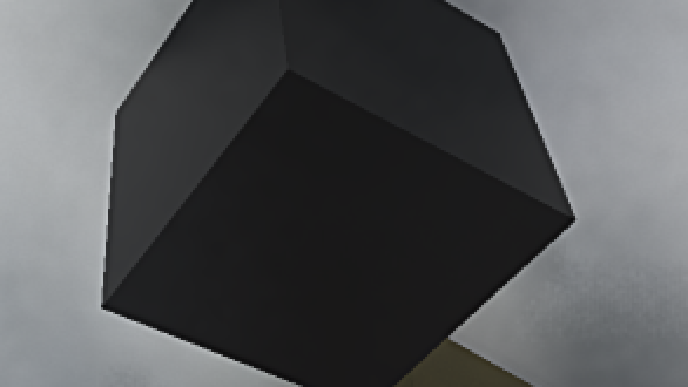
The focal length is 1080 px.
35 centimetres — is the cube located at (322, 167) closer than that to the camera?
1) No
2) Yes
2
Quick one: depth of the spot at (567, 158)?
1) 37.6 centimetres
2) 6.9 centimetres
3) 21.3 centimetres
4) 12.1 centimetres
3
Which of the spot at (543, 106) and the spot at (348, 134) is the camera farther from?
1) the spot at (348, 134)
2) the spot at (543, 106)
2
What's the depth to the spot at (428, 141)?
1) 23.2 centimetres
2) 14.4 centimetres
2
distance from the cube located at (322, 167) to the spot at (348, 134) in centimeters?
0.6 centimetres
